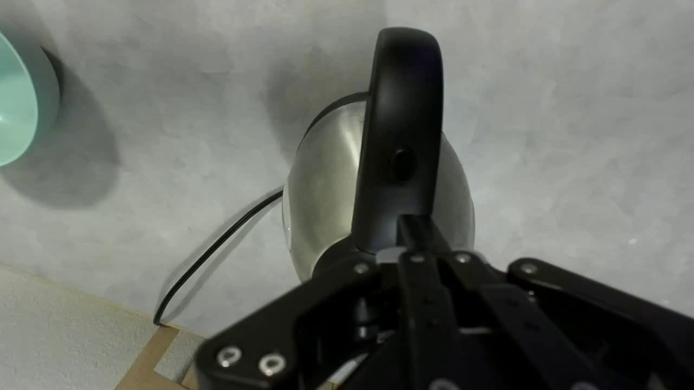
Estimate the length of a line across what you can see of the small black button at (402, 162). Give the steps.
Physical span: about 1.6 cm
Opposite edges: (401, 149), (405, 180)
Span in pixels = sqrt((405 - 401)^2 + (180 - 149)^2) = 31 px
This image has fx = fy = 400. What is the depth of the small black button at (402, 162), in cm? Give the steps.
Depth = focal length * physical span / span in pixels = 400 * 1.6 / 31 = 20.6 cm
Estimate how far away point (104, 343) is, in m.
0.565
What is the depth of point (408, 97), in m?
0.201
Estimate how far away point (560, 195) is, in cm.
44.2
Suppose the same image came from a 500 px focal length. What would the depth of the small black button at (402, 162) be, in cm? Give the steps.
Depth = focal length * physical span / span in pixels = 500 * 1.6 / 31 = 25.8 cm
